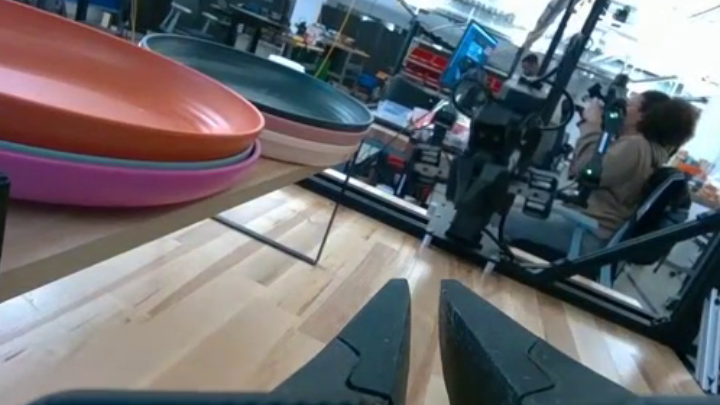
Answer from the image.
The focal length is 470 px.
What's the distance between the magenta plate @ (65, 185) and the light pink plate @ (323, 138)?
20.1 cm or so.
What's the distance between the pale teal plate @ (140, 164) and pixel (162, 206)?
4.5 cm or so.
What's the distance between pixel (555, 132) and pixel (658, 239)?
24.1 cm or so.
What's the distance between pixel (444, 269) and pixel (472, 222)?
10.9 cm or so.
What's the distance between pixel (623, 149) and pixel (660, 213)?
40.6 cm or so.
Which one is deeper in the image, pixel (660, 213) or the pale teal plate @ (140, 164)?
I think pixel (660, 213).
